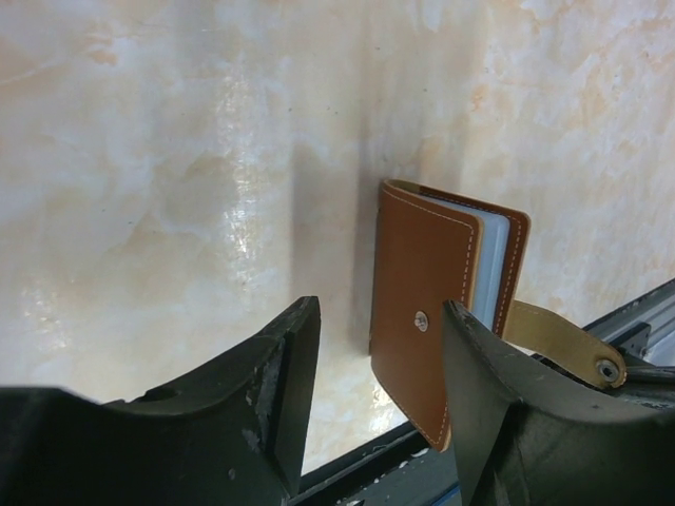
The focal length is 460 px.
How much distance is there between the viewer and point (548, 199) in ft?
1.059

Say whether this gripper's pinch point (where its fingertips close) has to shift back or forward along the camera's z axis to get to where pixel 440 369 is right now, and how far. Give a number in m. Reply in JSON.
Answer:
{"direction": "forward", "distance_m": 0.048}

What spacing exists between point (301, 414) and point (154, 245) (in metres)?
0.096

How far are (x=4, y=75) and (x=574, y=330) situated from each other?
0.703 ft

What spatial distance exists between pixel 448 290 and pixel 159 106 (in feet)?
0.418

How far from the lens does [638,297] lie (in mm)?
500

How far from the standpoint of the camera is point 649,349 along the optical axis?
0.558 m

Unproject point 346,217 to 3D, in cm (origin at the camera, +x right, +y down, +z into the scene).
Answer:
(0.5, -1.7, 22.2)

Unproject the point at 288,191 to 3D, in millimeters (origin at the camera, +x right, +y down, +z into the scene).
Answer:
(-21, -27, 200)

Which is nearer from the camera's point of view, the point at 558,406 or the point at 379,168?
the point at 558,406

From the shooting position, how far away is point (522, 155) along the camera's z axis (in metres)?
0.288

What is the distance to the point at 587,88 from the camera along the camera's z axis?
0.308 m

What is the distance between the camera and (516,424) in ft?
0.204

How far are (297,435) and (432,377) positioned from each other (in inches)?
4.21

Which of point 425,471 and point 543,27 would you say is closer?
point 543,27

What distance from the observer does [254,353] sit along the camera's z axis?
97 mm

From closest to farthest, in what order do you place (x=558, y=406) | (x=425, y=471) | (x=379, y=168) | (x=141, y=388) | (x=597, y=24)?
(x=558, y=406) → (x=141, y=388) → (x=379, y=168) → (x=597, y=24) → (x=425, y=471)

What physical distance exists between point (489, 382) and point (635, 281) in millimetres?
497

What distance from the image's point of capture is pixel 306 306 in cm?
13.4

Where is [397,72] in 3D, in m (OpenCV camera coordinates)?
(0.028, -0.085, 0.213)

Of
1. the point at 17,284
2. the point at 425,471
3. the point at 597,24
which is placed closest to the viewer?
the point at 17,284

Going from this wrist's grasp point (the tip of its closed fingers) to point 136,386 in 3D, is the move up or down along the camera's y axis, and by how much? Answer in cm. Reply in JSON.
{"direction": "down", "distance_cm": 3.4}

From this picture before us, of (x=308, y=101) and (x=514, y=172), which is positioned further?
(x=514, y=172)

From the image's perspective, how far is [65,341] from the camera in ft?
0.553

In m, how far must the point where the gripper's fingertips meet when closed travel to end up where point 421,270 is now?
0.057

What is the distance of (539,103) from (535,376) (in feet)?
0.822

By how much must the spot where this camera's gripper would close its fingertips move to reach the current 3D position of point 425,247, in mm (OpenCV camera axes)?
(25, -22, 46)
